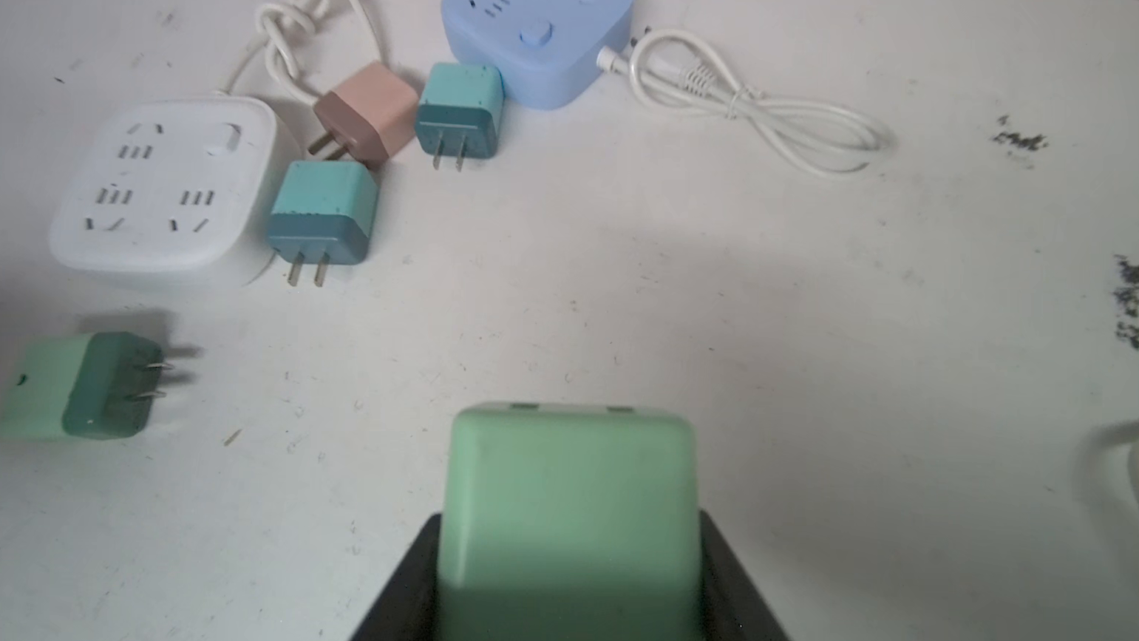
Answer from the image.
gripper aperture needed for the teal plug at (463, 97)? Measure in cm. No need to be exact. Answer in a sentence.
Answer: The physical width of the teal plug at (463, 97) comes out to 4 cm.
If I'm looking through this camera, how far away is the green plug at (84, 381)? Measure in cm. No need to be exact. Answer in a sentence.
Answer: In this image, the depth of the green plug at (84, 381) is roughly 21 cm.
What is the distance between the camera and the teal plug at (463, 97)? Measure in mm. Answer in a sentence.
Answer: The teal plug at (463, 97) is at a depth of 269 mm.
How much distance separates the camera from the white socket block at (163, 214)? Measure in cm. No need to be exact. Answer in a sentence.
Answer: The white socket block at (163, 214) lies at roughly 24 cm from the camera.
